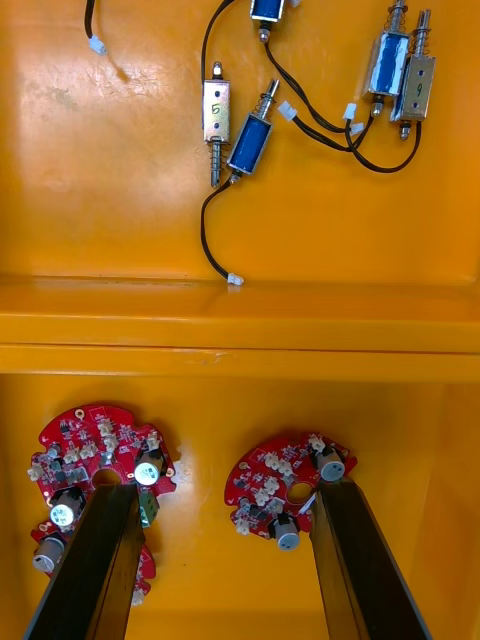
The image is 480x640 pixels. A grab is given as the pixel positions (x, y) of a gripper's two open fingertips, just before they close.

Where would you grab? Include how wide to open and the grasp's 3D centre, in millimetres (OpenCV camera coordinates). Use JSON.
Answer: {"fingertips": [[341, 68], [355, 211]], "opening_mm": 75, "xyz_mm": [65, -92, 215]}

